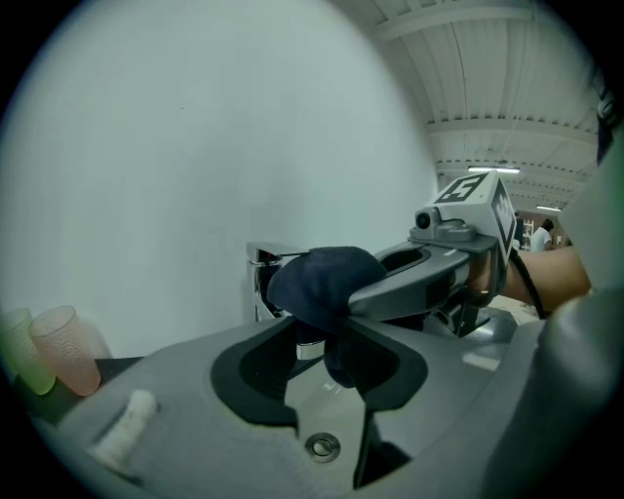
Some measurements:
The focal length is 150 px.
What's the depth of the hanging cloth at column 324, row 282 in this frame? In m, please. 0.094 m.
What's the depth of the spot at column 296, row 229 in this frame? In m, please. 0.300 m.
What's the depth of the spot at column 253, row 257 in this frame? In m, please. 0.178 m.
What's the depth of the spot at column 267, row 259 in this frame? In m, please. 0.177 m.
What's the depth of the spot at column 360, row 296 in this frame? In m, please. 0.091 m.
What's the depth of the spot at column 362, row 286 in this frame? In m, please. 0.097 m.
